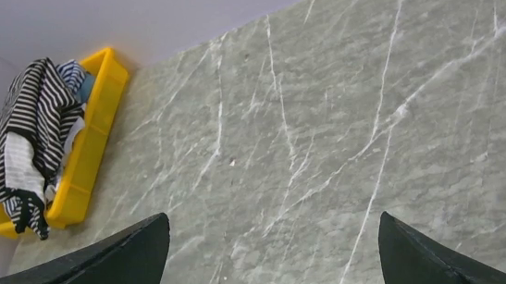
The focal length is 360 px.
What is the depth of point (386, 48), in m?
0.466
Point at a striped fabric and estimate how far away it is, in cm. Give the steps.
Position in the image: (40, 112)
Edge pixels: (8, 215), (52, 62)
Span in pixels = sqrt((52 - 8)**2 + (215 - 62)**2) = 159 px
Real span ~ 28.1 cm
Depth = focal length * real span / span in pixels = 360 * 28.1 / 159 = 63.6 cm
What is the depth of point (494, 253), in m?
0.311
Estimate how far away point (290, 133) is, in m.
0.483
